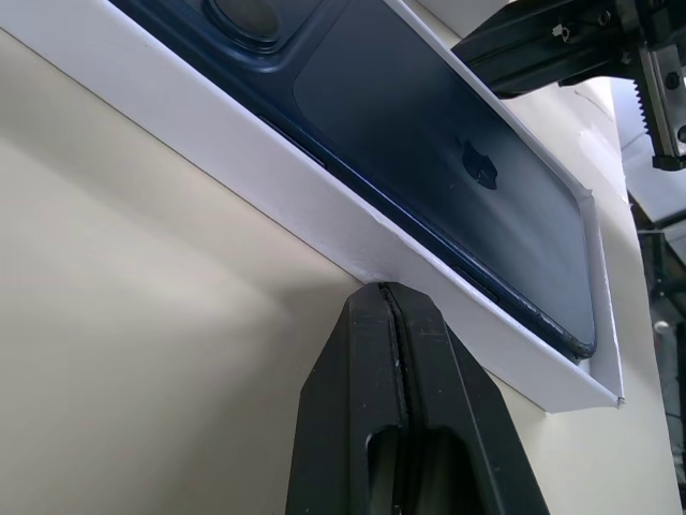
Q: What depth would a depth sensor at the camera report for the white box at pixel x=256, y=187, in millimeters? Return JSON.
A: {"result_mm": 89}
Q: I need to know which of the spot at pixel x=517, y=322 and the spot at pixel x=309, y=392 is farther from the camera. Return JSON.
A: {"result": "spot at pixel x=517, y=322"}
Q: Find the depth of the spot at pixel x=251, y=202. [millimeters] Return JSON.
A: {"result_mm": 95}
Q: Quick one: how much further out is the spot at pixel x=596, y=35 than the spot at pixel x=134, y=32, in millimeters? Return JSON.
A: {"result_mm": 79}
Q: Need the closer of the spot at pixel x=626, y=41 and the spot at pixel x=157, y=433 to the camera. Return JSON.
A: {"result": "spot at pixel x=157, y=433"}
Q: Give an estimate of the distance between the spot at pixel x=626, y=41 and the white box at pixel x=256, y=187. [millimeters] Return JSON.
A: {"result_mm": 143}
